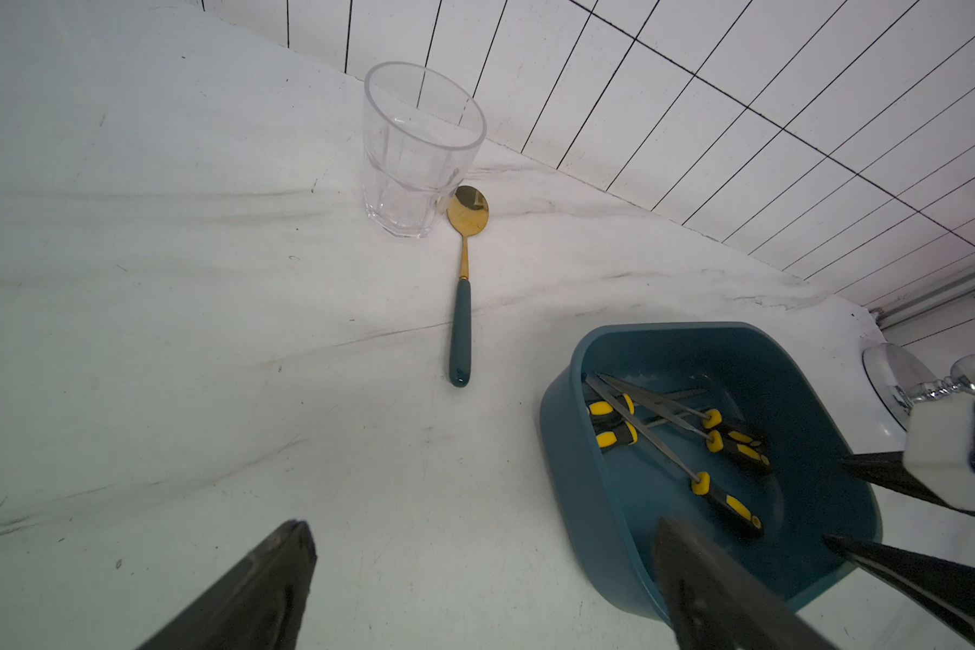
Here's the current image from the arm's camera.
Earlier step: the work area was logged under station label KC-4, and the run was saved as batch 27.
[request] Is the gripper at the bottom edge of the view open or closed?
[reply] It is open.
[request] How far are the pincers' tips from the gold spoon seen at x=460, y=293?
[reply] 20.2 centimetres.
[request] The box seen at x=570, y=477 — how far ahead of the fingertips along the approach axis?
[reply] 9.4 centimetres.
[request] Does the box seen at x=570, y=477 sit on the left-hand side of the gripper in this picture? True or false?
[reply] False.
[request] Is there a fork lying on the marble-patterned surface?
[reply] No, there isn't.
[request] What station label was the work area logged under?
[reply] The work area was logged under station label KC-4.
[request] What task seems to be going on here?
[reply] The robot seems to be handling items on a marble-patterned surface, perhaps sorting or moving them, but the exact task isn't clear.
